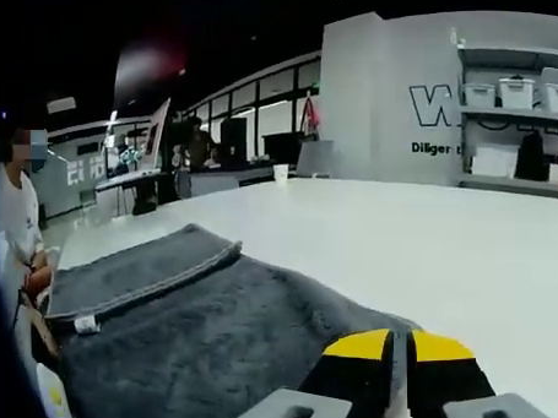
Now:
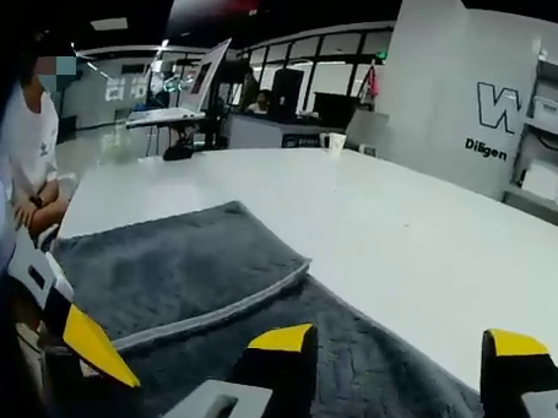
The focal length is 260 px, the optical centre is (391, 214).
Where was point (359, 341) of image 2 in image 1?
[271, 283]
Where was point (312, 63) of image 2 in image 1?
[254, 109]
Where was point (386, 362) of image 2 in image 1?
[287, 292]
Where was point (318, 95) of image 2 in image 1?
[266, 138]
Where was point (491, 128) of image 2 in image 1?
[431, 126]
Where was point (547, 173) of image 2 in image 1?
[495, 153]
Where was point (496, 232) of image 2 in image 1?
[425, 205]
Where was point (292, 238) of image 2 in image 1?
[234, 239]
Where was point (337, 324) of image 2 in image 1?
[256, 276]
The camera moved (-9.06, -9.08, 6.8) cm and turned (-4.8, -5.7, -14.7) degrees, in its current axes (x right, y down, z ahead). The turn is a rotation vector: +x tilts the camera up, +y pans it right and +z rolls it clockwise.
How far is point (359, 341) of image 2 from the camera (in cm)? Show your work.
In image 1: (271, 283)
Lens distortion: too large to triangulate
Depth ≈ 20.6 cm
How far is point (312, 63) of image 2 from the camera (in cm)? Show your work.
In image 1: (254, 109)
Lens distortion: too large to triangulate
Depth ≈ 413.2 cm
